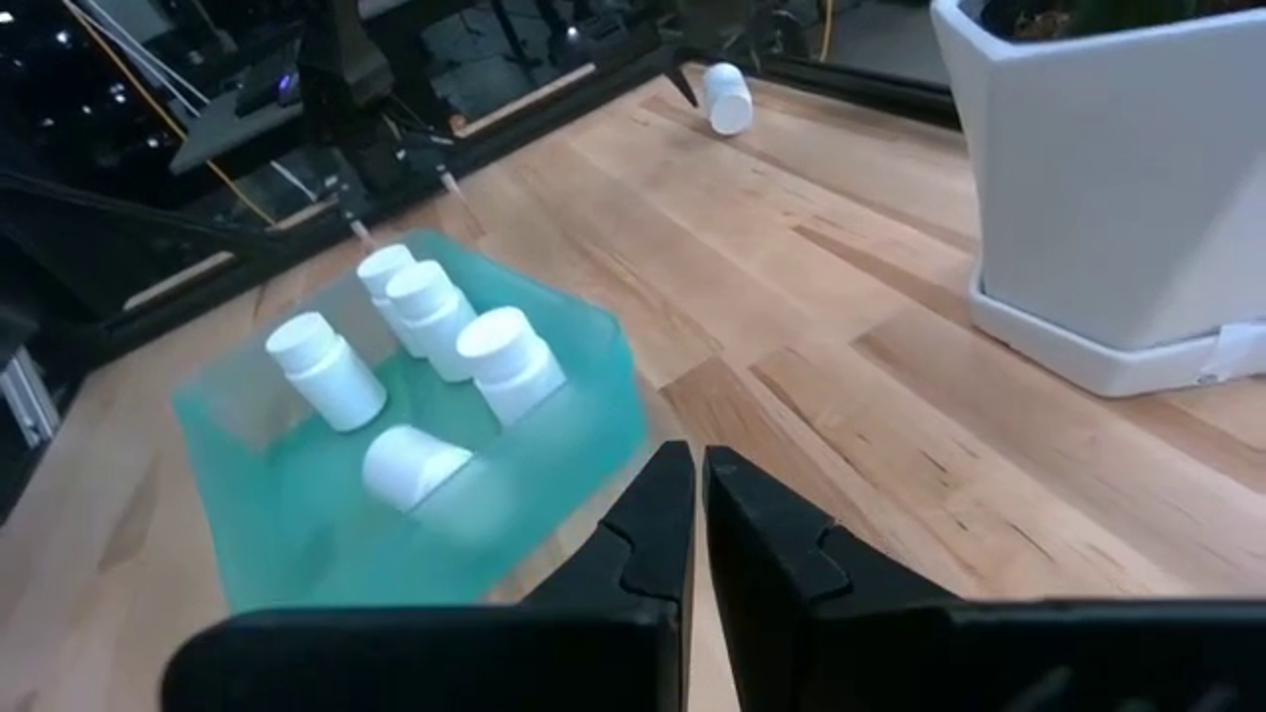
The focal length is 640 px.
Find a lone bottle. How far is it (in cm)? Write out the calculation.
Pixel: (724, 97)
Opposite edges: (722, 61), (734, 135)
Apparent span = √((734 - 722)² + (135 - 61)²) = 75 px
True span ≈ 6.8 cm
Depth = focal length × true span / apparent span = 640 × 6.8 / 75 = 58.0 cm
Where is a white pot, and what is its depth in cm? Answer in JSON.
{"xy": [1098, 188], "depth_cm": 20.1}
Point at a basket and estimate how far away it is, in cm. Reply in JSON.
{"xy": [594, 376], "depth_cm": 26.5}
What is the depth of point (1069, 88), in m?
0.186
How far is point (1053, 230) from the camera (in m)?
0.225
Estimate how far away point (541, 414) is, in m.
0.253
